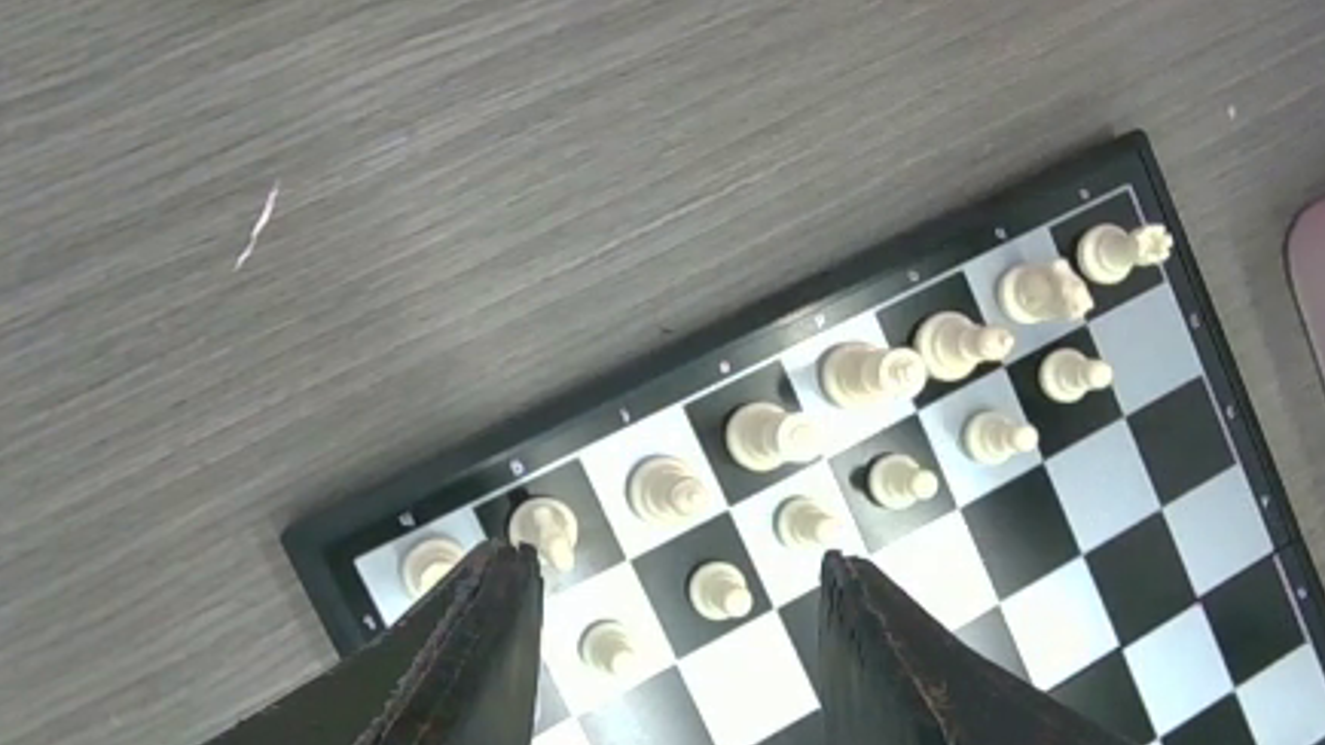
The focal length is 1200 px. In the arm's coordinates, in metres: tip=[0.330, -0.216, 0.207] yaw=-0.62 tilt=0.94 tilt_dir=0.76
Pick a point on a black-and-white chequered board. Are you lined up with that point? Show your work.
Black-and-white chequered board: pixel (1121, 563)
Where the gripper would land, going straight down: (515, 531)
Gap right in the image ≈ 0.186 m
Gap up in the image ≈ -0.012 m
Image right, in the arm's axes = (cos(yaw), sin(yaw)) = (cos(-0.62), sin(-0.62)) = (0.814, -0.581)
Image up, in the arm's axes = (-sin(yaw), cos(yaw)) = (0.581, 0.814)
Move = gap right × image right + gap up × image up = 0.186 × (0.814, -0.581) + (-0.012) × (0.581, 0.814) = (0.144, -0.118) m
Target = tip + move = (0.330, -0.216) + (0.144, -0.118) = (0.474, -0.334) m
Length of the move = √(0.144² + (-0.118)²) = 0.186 m
Lined up (within 0.02 m)? 0.186 ≥ 0.02, so no
